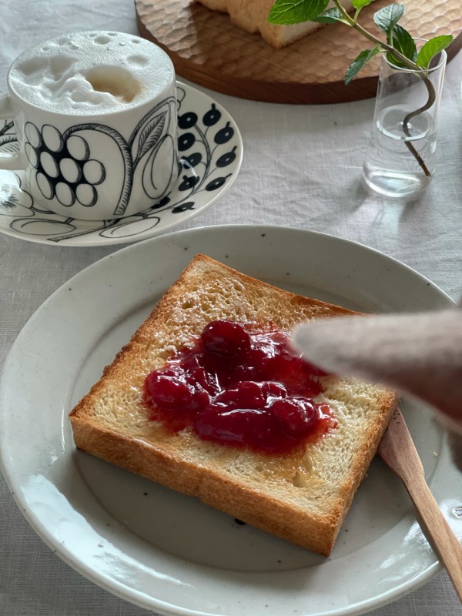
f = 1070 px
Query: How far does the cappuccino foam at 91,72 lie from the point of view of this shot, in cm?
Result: 53.2 cm
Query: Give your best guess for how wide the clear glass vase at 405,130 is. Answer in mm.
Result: 37 mm
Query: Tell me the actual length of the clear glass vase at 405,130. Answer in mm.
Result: 90 mm
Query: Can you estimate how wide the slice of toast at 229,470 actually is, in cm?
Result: 11.6 cm
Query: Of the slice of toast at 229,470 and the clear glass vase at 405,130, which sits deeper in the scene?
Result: The clear glass vase
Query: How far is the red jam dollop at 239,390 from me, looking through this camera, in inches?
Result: 18.2 in
